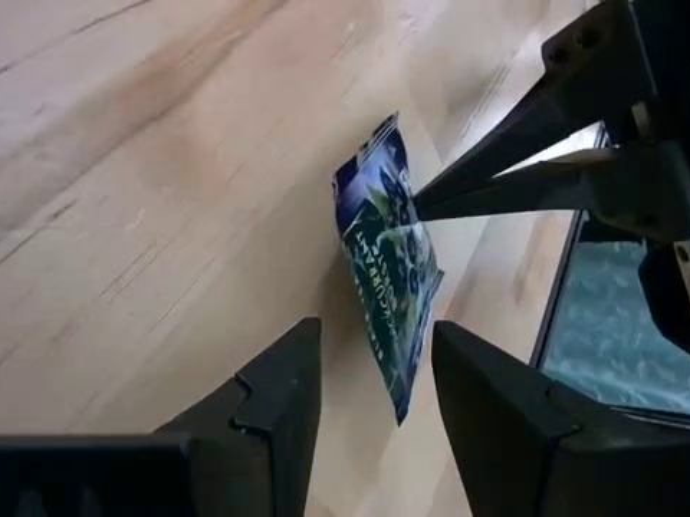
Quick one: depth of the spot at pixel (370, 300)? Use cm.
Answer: 12.2
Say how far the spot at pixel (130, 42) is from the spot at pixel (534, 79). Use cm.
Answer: 22.1
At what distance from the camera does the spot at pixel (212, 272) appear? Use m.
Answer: 0.101
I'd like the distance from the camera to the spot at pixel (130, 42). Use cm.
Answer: 8.8
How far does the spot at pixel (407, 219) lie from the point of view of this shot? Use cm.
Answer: 14.6
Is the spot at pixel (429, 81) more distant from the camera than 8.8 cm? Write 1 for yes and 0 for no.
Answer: 1
